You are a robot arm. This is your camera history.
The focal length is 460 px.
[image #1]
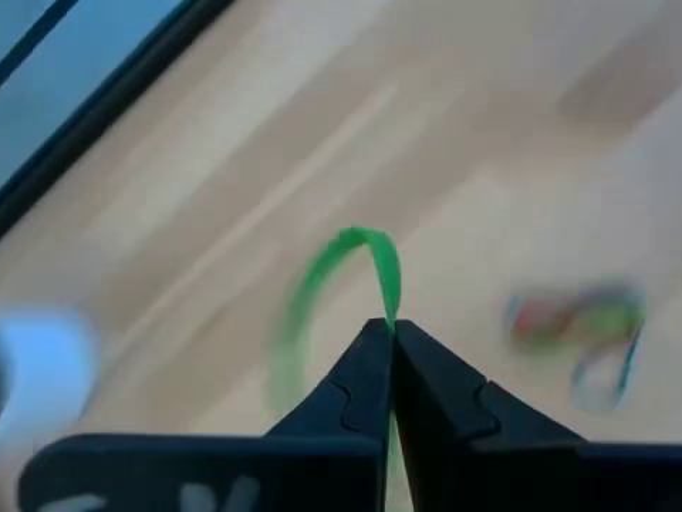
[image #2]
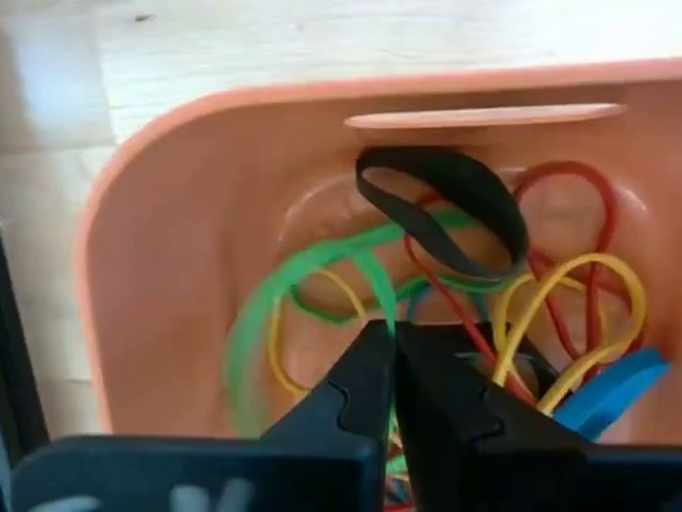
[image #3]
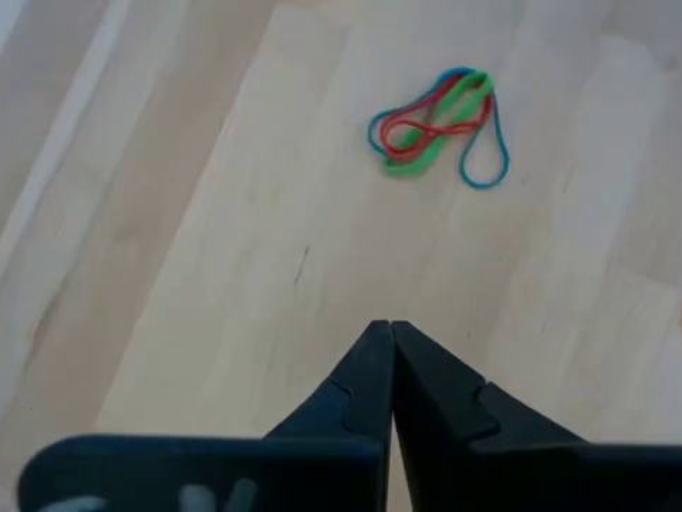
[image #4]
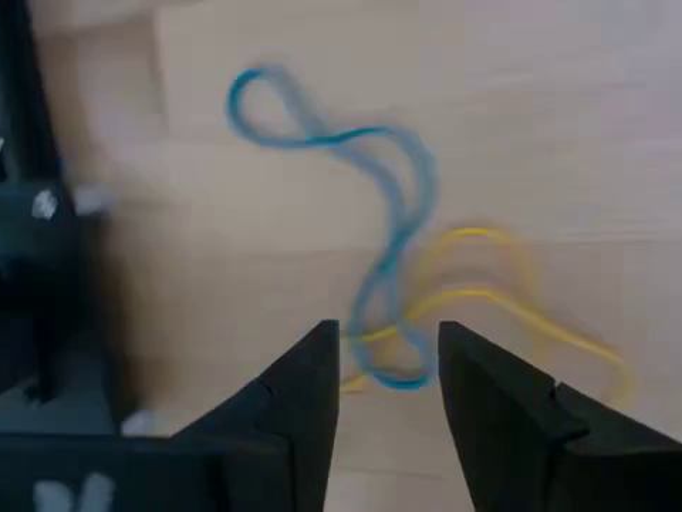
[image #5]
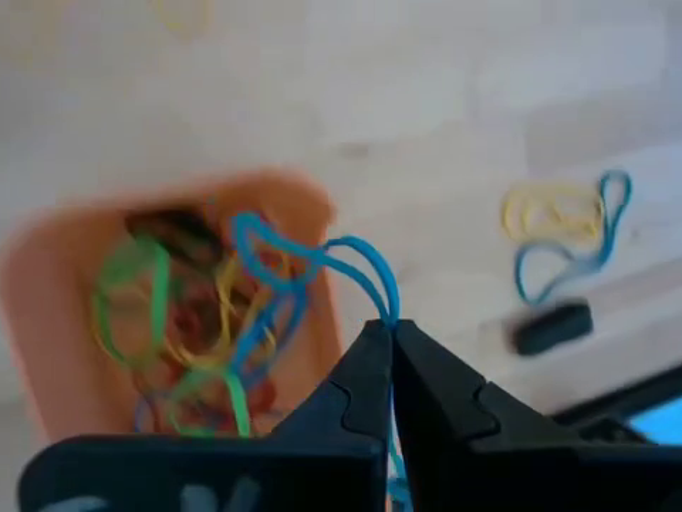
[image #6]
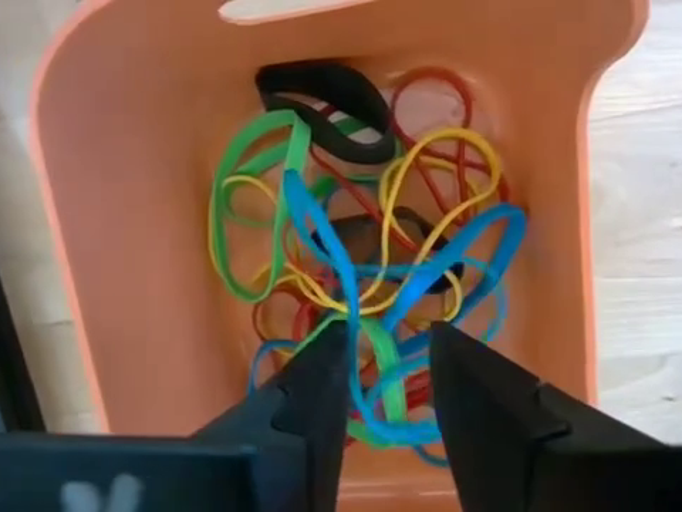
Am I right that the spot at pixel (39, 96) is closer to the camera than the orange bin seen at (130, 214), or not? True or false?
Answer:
true
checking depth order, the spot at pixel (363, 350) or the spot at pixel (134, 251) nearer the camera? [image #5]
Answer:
The spot at pixel (363, 350), it seems.
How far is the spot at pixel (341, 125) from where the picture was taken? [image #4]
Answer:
Roughly 16.3 centimeters from the viewpoint.
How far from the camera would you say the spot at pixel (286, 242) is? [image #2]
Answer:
Depth: 15.5 centimeters.
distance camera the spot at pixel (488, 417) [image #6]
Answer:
The depth is 7.1 centimeters.
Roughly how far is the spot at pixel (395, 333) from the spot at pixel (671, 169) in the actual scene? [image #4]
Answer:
10.3 centimeters or so.
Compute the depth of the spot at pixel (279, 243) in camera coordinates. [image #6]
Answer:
17.1 centimeters.
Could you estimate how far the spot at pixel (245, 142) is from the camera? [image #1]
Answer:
35.9 centimeters or so.
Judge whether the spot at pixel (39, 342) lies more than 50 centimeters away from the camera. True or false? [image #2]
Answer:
false
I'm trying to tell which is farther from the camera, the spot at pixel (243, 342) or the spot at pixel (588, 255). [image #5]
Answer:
It's the spot at pixel (588, 255).
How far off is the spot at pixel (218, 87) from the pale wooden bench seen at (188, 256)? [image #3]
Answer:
Best guess: 10.1 centimeters.
